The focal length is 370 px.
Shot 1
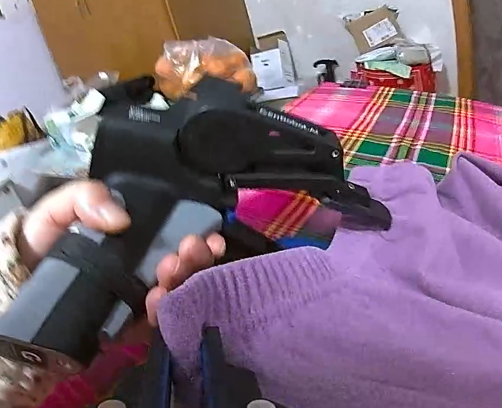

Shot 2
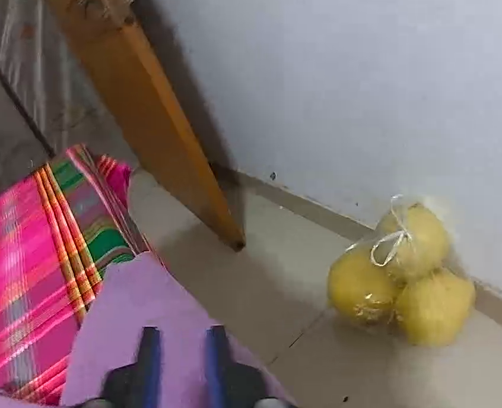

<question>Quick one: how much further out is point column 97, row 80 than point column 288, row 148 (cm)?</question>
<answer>41.3 cm</answer>
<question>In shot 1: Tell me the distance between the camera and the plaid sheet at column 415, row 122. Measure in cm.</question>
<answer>48.4 cm</answer>
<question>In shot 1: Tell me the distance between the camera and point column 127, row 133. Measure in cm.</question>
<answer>17.4 cm</answer>
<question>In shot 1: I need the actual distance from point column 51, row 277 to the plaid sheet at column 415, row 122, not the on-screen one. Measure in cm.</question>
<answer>50.2 cm</answer>
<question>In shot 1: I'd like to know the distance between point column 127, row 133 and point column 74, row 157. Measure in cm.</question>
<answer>93.9 cm</answer>
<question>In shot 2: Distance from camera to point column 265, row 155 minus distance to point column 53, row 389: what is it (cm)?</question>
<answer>108.0 cm</answer>
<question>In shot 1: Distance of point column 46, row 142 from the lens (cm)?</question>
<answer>127.3 cm</answer>
